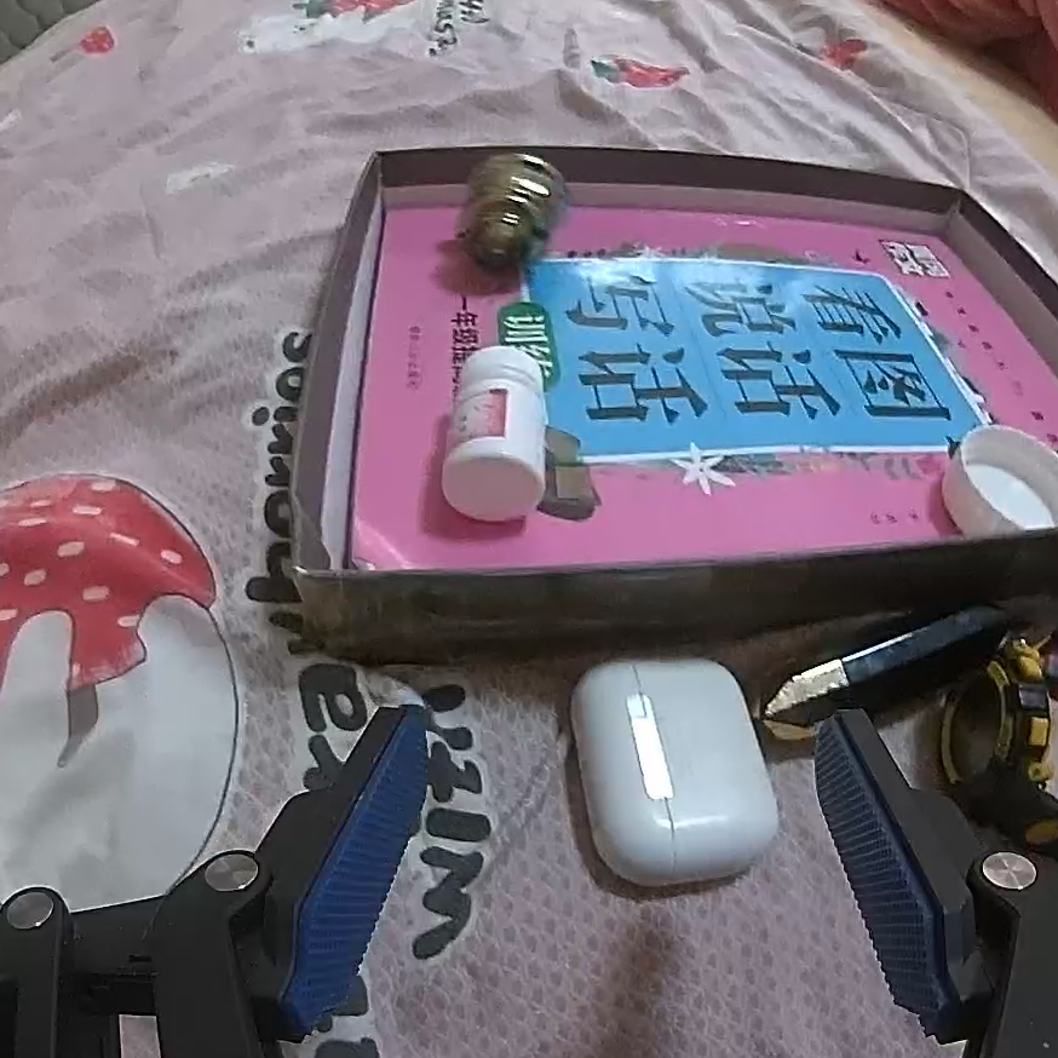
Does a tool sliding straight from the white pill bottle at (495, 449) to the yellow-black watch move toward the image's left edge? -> no
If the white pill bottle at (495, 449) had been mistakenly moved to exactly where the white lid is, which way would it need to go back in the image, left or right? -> left
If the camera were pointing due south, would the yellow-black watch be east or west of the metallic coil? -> west
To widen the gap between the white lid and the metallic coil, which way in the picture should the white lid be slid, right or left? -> right
